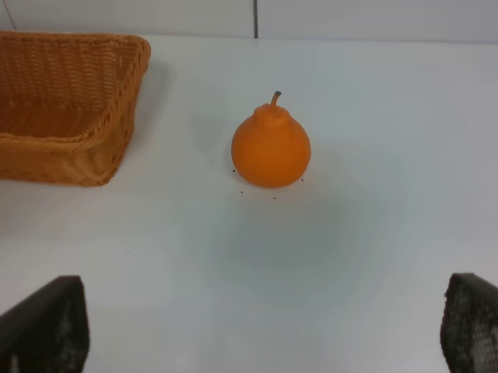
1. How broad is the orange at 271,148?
8.1 cm
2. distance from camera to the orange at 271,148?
46.8 cm
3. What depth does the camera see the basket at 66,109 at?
61.0 cm
